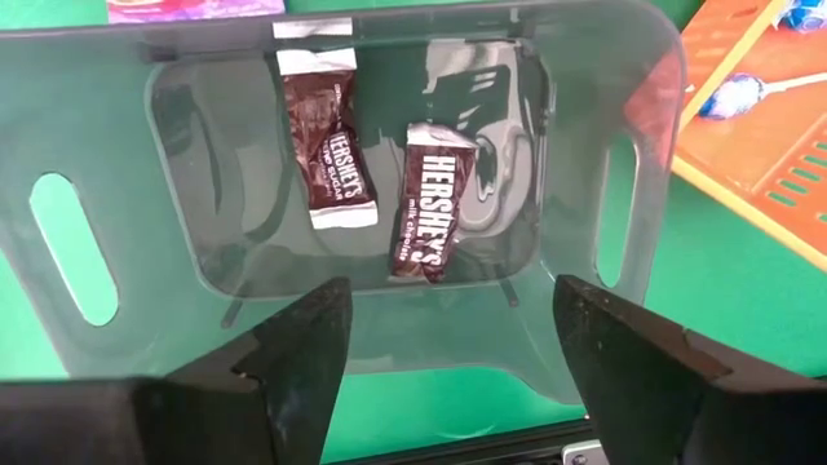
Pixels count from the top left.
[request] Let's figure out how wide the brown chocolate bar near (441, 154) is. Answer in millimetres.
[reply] 26 millimetres.
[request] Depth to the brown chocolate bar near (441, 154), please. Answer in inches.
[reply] 7.4 inches.
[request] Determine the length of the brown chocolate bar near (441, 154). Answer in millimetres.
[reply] 70 millimetres.
